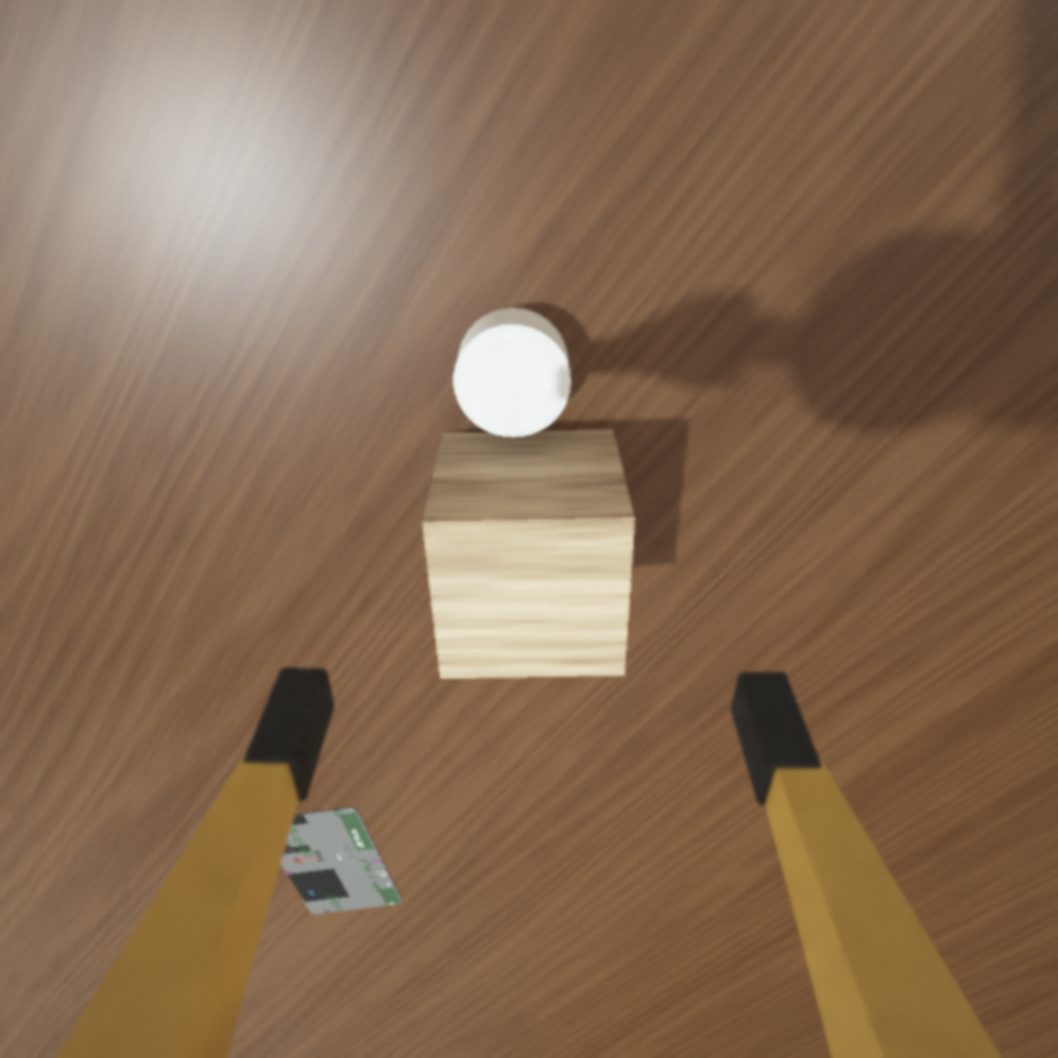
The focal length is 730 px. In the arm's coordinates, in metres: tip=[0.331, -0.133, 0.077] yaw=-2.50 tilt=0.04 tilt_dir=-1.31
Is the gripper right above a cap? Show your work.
Cap: at (512, 373)
Where the gripper would land: (529, 413)
Error right in the image ≈ -0.005 m
Error up in the image ≈ 0.014 m
Image right, in the arm's axes = (cos(yaw), sin(yaw)) = (cos(-2.50), sin(-2.50)) = (-0.801, -0.598)
Image up, in the arm's axes = (-sin(yaw), cos(yaw)) = (0.598, -0.801)
Move = error right × image right + error up × image up = -0.005 × (-0.801, -0.598) + 0.014 × (0.598, -0.801) = (0.012, -0.008) m
Goal = tip + move = (0.331, -0.133) + (0.012, -0.008) = (0.343, -0.141) m
Distance to move = √(0.012² + (-0.008)²) = 0.014 m
Lined up (within 0.02 m)? 0.014 < 0.02, so yes
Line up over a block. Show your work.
Block: at (529, 554)
Where the gripper would land: (529, 413)
Error right in the image ≈ 0.000 m
Error up in the image ≈ -0.027 m
Image right, in the arm's axes = (cos(yaw), sin(yaw)) = (cos(-2.50), sin(-2.50)) = (-0.801, -0.598)
Image up, in the arm's axes = (-sin(yaw), cos(yaw)) = (0.598, -0.801)
Move = error right × image right + error up × image up = 0.000 × (-0.801, -0.598) + (-0.027) × (0.598, -0.801) = (-0.016, 0.022) m
Goal = tip + move = (0.331, -0.133) + (-0.016, 0.022) = (0.315, -0.111) m
Distance to move = √((-0.016)² + 0.022²) = 0.027 m
Lined up to begin with (within 0.02 m)? 0.027 ≥ 0.02, so no
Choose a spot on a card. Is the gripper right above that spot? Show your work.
Card: at (337, 862)
Where the gripper would land: (529, 413)
Error right in the image ≈ -0.103 m
Error up in the image ≈ -0.267 m
Image right, in the arm's axes = (cos(yaw), sin(yaw)) = (cos(-2.50), sin(-2.50)) = (-0.801, -0.598)
Image up, in the arm's axes = (-sin(yaw), cos(yaw)) = (0.598, -0.801)
Move = error right × image right + error up × image up = -0.103 × (-0.801, -0.598) + (-0.267) × (0.598, -0.801) = (-0.077, 0.275) m
Goal = tip + move = (0.331, -0.133) + (-0.077, 0.275) = (0.254, 0.142) m
Distance to move = √((-0.077)² + 0.275²) = 0.286 m
Lined up (within 0.02 m)? 0.286 ≥ 0.02, so no
